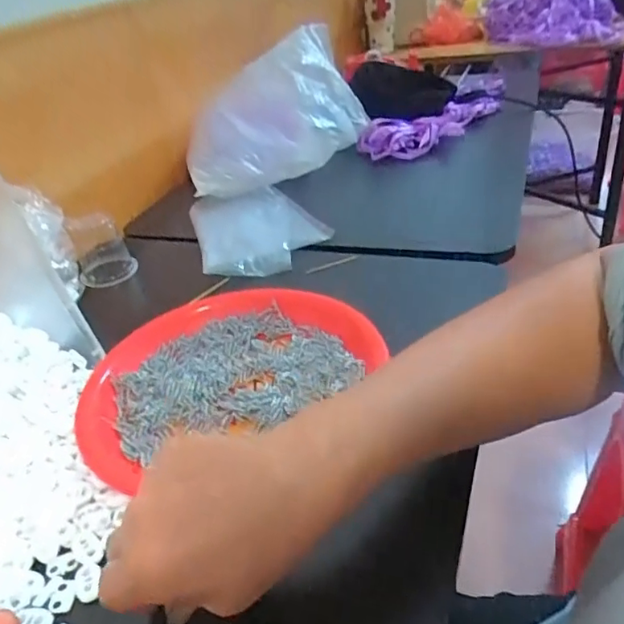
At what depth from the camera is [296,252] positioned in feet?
2.050

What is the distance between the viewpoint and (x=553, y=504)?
1172 millimetres

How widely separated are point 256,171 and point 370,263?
24.1 centimetres

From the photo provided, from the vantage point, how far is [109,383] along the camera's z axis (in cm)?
44.8

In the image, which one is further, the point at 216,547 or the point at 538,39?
the point at 538,39

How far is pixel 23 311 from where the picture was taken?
459 mm

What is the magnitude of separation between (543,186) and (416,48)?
939mm

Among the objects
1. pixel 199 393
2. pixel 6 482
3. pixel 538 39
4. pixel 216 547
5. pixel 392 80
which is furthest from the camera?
pixel 538 39

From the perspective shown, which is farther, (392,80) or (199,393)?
(392,80)

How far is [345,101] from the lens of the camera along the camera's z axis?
33.93 inches

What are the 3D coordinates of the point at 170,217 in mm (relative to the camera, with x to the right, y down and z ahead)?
(-183, -122, 721)

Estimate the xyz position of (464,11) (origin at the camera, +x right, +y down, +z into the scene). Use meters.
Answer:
(0.464, -0.915, 1.704)

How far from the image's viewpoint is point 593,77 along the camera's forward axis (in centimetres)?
228.1

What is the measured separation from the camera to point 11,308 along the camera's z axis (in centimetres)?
46.0

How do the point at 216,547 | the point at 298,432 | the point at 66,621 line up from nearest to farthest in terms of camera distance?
the point at 216,547, the point at 298,432, the point at 66,621

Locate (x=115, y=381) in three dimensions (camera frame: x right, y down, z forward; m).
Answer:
(-0.157, 0.056, 0.447)

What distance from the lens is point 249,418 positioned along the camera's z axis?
40.6cm

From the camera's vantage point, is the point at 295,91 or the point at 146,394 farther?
the point at 295,91

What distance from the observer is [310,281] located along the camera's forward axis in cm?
60.9

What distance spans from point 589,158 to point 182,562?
2820 mm

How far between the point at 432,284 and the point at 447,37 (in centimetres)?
134.8

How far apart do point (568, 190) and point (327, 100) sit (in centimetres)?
180.6

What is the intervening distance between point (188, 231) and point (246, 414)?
0.355 metres
